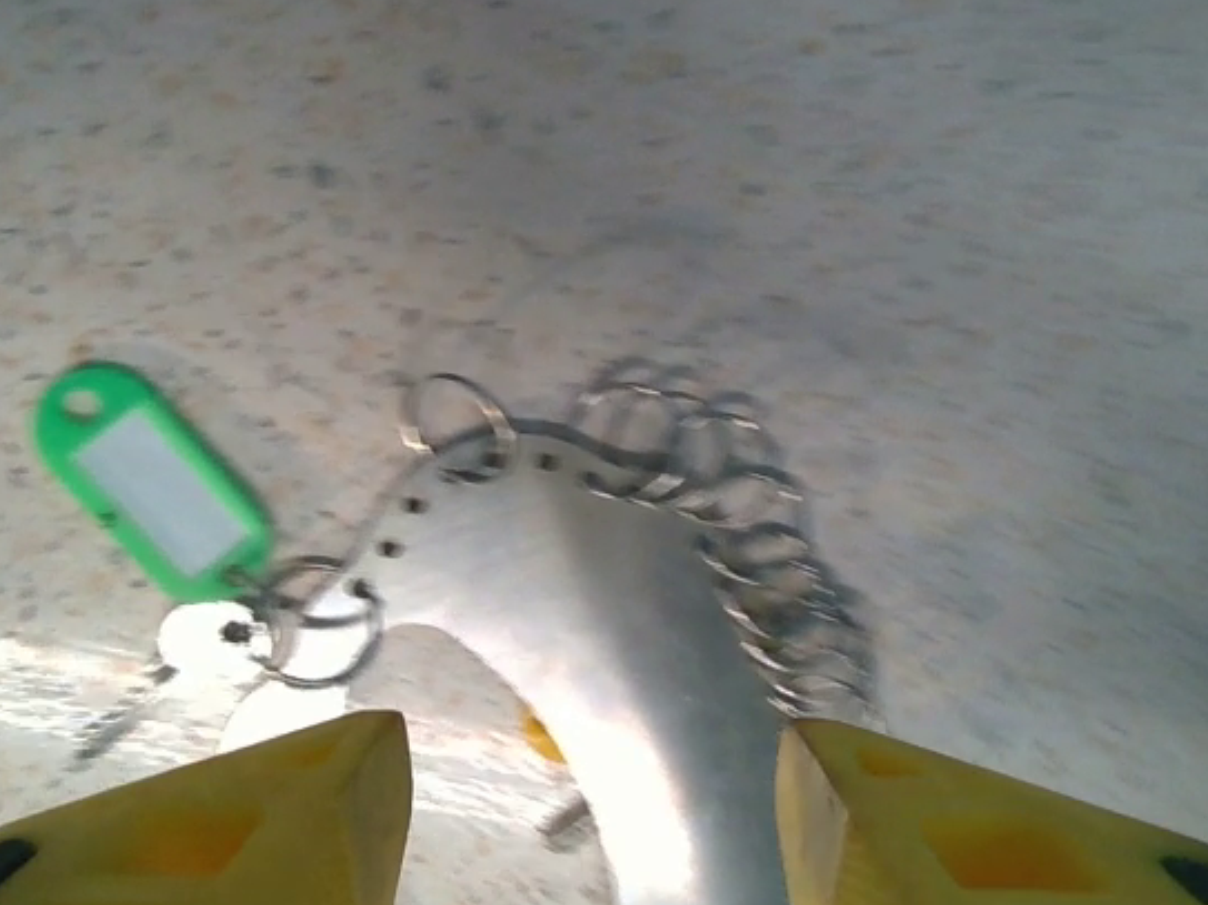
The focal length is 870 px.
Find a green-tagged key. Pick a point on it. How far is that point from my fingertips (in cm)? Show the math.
Where the fingertips would meet: pixel (592, 761), depth: about 9.3 cm
Green-tagged key: pixel (154, 485), depth: about 15.5 cm
Ahead = object depth - fingertip depth = 15.5 - 9.3 = 6.2 cm
Right of the fingertips: about -7.8 cm
Down from the fingertips: about -2.7 cm
Straight-line distance = sqrt(ahead^2 + right^2 + down^2) = sqrt(6.2^2 + (-7.8)^2 + (-2.7)^2) = 10.3 cm
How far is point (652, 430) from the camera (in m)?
0.176
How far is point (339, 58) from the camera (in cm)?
15.1
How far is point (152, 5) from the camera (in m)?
0.143
